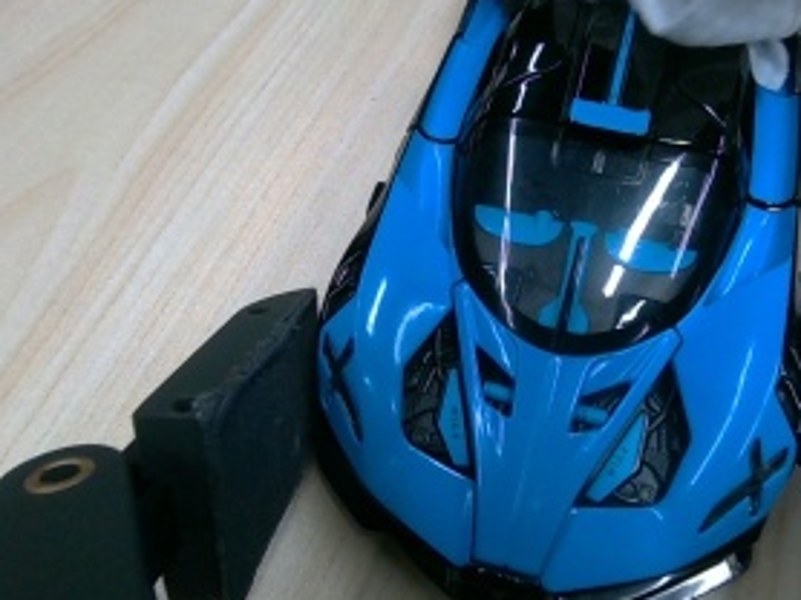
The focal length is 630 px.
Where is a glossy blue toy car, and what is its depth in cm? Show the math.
Pixel: (557, 405)
Endpoints: (362, 228), (793, 400)
Apparent size = sqrt((793 - 362)^2 + (400 - 228)^2) = 464 px
Real size ≈ 6.1 cm
Depth = focal length * real size / apparent size = 630 * 6.1 / 464 = 8.3 cm
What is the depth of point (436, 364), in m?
0.079
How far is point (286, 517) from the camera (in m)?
0.097
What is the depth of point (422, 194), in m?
0.087
